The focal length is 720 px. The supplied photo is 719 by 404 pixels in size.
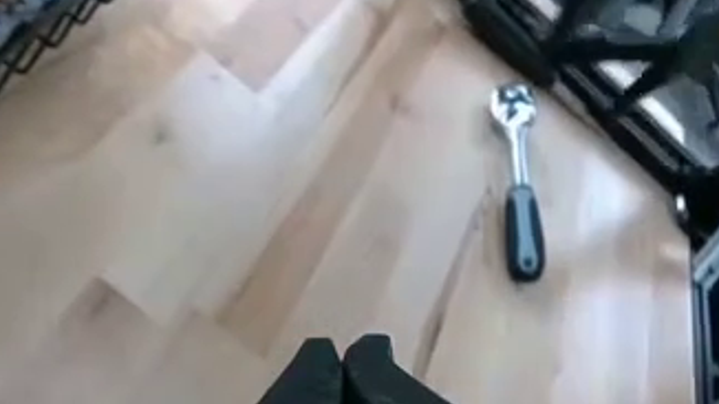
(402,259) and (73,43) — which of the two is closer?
(73,43)

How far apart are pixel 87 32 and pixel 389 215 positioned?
21.4 centimetres

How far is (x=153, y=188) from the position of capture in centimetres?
36.0

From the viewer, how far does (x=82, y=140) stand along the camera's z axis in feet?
1.144

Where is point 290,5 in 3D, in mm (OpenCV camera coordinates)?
(-53, -144, 535)

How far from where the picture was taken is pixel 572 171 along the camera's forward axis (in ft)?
2.174

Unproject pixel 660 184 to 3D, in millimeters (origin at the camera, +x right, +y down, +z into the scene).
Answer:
(302, -16, 768)

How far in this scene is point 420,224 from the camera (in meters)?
0.483

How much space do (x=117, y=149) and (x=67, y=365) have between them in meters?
0.124

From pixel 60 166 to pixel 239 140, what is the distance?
4.53 inches

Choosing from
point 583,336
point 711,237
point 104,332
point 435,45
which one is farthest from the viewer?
point 711,237

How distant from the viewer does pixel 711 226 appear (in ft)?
2.454

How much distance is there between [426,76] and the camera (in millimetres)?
598

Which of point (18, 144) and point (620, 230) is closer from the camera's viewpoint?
point (18, 144)

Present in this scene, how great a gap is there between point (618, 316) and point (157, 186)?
38.2cm

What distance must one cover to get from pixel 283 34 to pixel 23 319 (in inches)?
11.56

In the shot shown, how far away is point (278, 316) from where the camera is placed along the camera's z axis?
0.365m

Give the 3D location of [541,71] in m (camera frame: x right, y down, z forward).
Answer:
(0.168, -0.121, 0.707)

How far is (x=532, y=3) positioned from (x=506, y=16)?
7.5cm

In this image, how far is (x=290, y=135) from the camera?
0.451 metres

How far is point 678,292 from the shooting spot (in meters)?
0.659

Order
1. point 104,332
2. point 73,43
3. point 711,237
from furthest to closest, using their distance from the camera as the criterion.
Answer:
point 711,237
point 73,43
point 104,332
